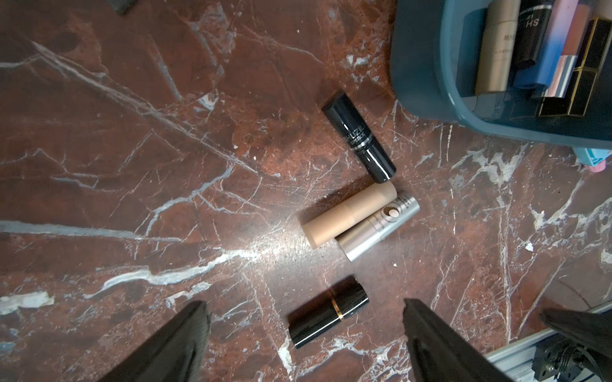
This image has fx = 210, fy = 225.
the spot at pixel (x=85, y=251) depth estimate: 15 centimeters
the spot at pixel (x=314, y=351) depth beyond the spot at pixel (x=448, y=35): 12 centimeters
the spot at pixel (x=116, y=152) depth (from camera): 14 centimeters
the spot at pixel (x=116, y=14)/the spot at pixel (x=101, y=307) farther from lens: the spot at pixel (x=101, y=307)
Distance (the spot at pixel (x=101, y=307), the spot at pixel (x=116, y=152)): 11 centimeters
